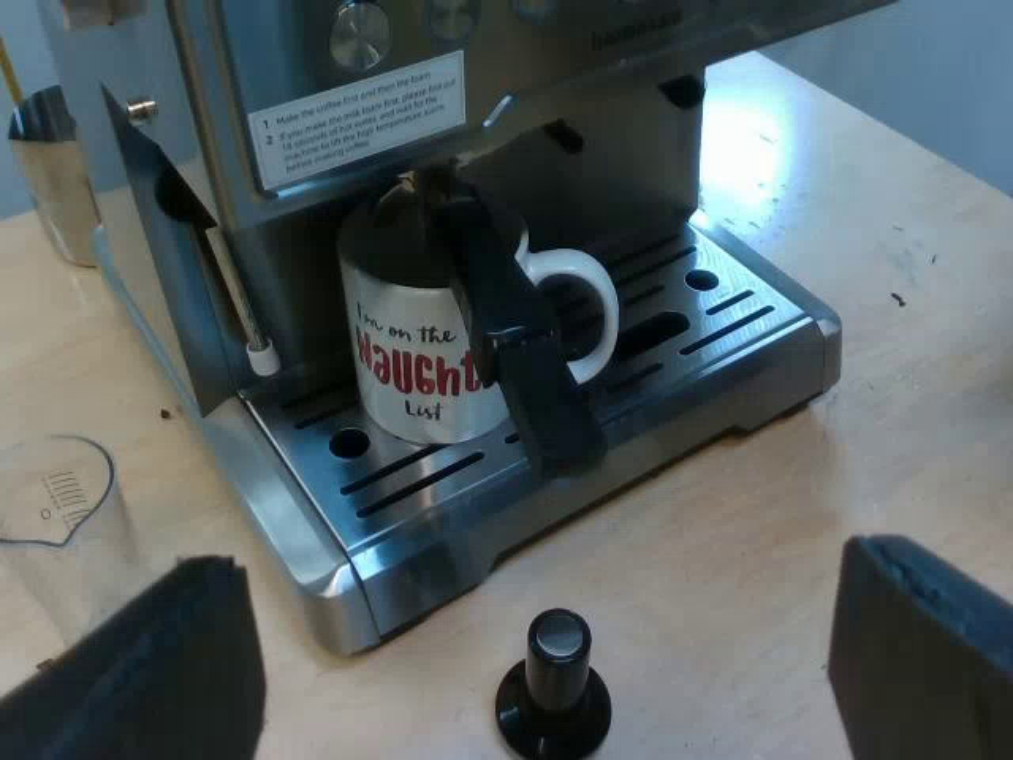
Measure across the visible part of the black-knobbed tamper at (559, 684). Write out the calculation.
Actual size ≈ 4.5 cm
Opposite edges: (500, 684), (603, 684)
Size in pixels = 603 - 500 = 103 px
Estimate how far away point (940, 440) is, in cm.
53.4
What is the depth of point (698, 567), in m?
0.472
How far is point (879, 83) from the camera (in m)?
1.490
